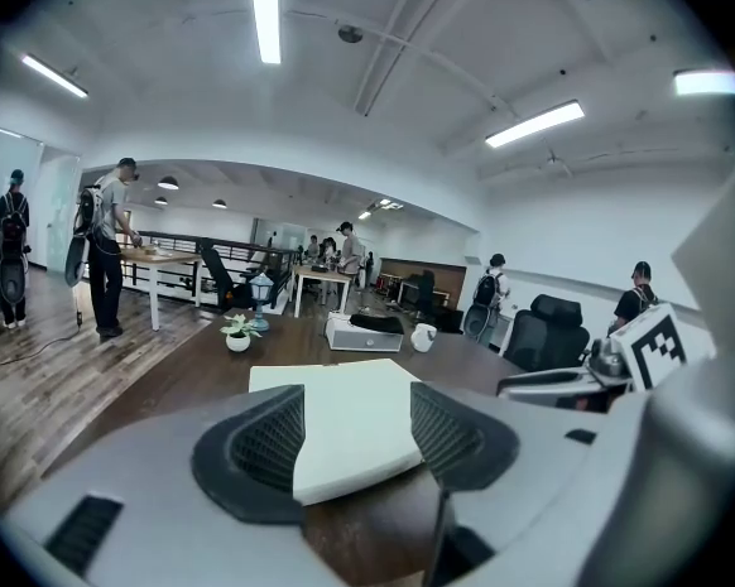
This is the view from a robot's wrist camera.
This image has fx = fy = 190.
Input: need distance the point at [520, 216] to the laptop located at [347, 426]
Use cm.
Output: Roughly 376.9 cm
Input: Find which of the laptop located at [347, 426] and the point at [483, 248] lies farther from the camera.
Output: The point at [483, 248]
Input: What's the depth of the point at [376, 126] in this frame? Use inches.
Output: Roughly 96.0 in
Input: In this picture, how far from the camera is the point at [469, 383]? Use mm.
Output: Roughly 530 mm
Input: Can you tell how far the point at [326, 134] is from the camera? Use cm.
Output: Roughly 225.5 cm
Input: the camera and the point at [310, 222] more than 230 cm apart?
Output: Yes
